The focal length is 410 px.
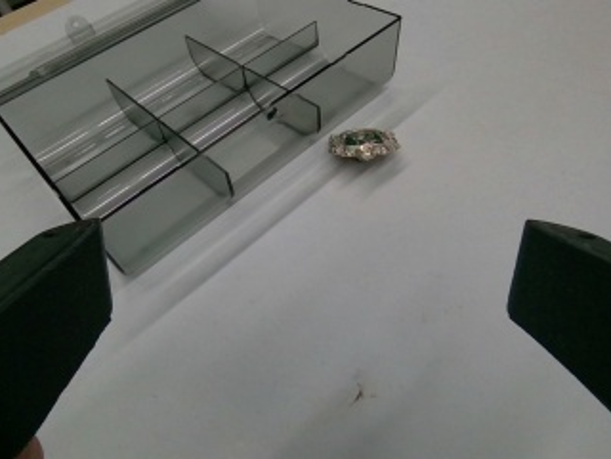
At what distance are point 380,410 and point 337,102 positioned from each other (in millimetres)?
147

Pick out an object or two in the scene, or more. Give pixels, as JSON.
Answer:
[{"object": "smoky clear plastic compartment box", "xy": [189, 115]}]

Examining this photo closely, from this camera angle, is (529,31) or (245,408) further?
(529,31)

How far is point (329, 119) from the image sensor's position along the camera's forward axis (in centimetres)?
22.0

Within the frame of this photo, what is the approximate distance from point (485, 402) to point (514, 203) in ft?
0.302

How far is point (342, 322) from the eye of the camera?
164 millimetres

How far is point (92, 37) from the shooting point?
1.056 feet

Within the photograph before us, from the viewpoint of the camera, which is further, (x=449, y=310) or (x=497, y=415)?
(x=449, y=310)

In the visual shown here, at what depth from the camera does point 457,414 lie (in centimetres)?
14.3

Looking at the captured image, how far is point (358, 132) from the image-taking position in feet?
0.712

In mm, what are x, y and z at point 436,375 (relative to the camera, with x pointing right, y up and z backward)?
(46, -52, -151)

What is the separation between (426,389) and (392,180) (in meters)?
0.099

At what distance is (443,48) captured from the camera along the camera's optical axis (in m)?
0.269

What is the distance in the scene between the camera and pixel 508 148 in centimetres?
21.4

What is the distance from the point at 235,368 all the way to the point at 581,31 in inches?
11.39

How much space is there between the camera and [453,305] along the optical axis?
16.6 cm

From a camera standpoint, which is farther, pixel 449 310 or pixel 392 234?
pixel 392 234

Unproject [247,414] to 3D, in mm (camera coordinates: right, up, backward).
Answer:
(-21, -66, -146)
